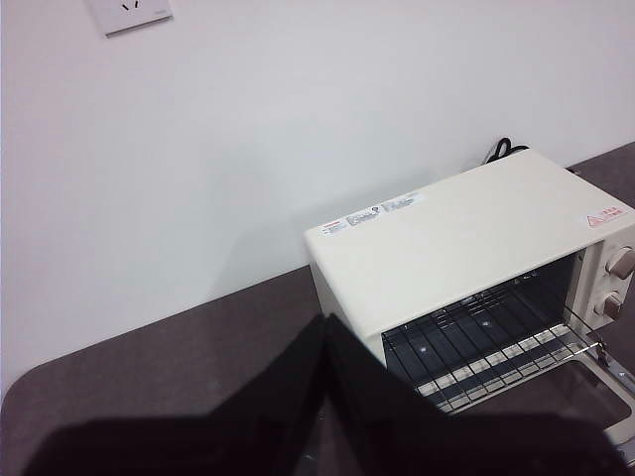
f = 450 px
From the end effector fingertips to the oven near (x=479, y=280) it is 0.40 m.
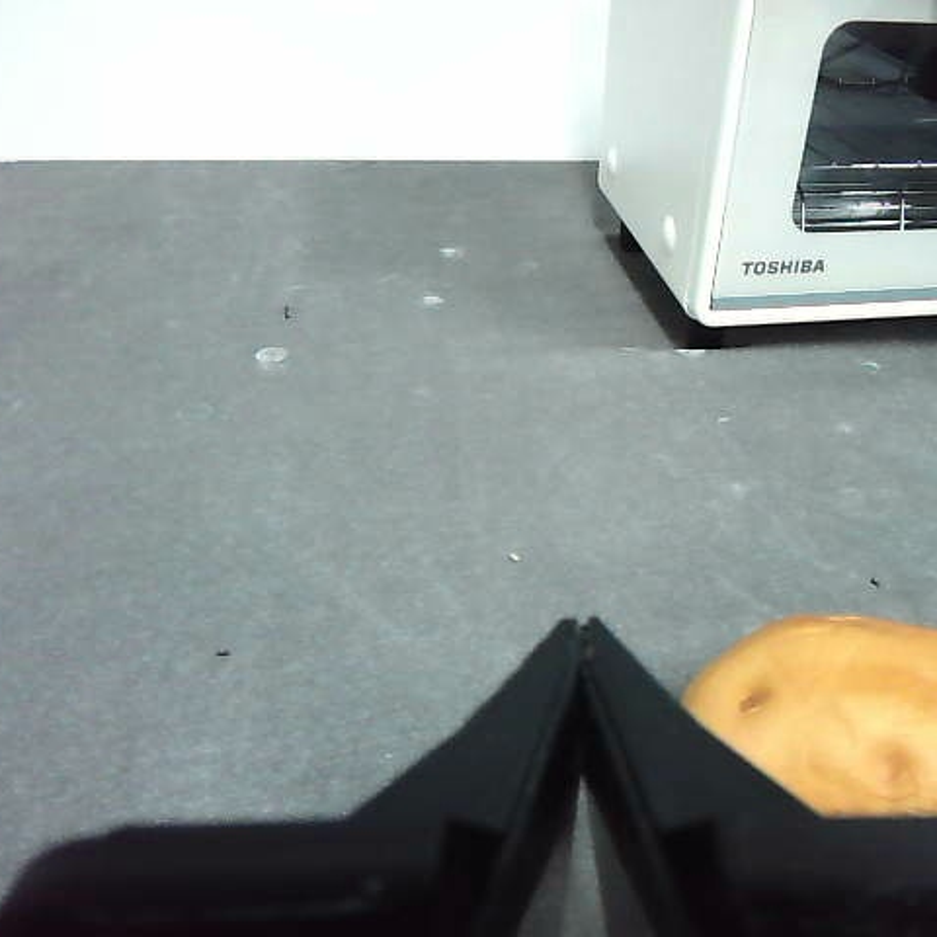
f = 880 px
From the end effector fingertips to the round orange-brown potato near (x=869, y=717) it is 0.09 m.
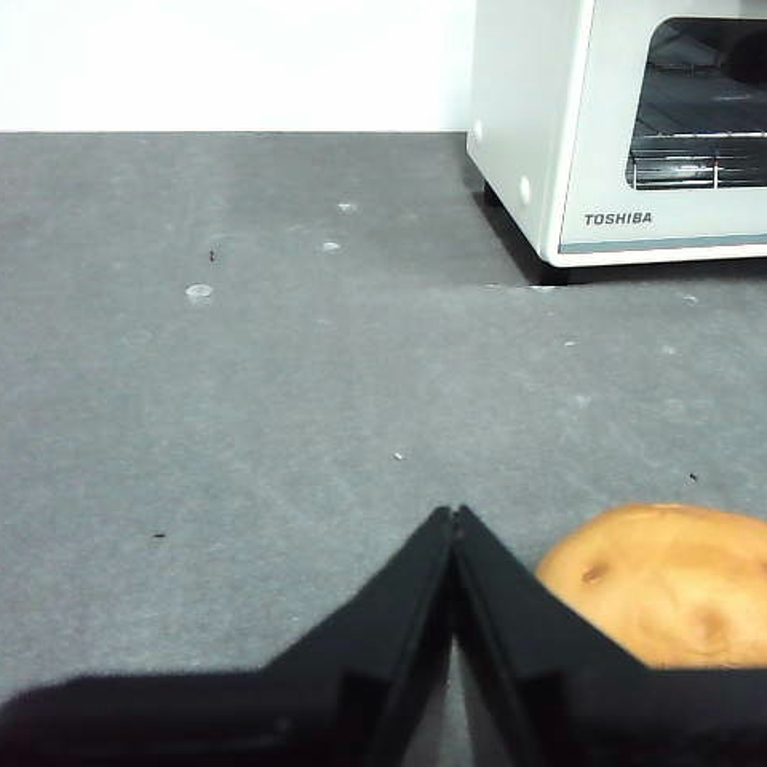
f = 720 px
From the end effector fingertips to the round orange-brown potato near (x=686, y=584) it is 0.09 m.
